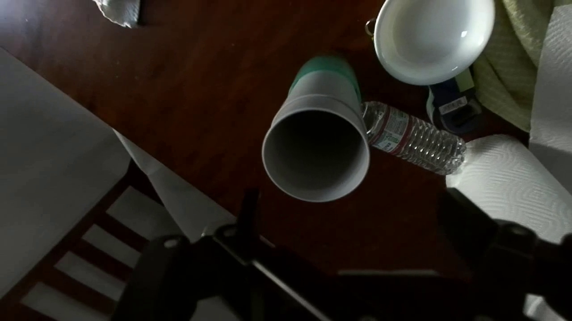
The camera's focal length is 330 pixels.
What's the range from the camera to the spot at pixel (60, 57)?
A: 1147 mm B: 258 mm C: 2421 mm D: 544 mm
Answer: D
I need the actual distance from the spot at pixel (115, 18) to the spot at pixel (266, 186), not the on-screen one.
A: 196 mm B: 365 mm
Answer: B
depth of the spot at pixel (372, 63)
A: 240 mm B: 59 mm C: 481 mm D: 119 mm
Answer: C
Looking at this photo, what's the depth of the spot at pixel (17, 161)?
A: 692 mm B: 483 mm C: 991 mm D: 337 mm
Answer: C
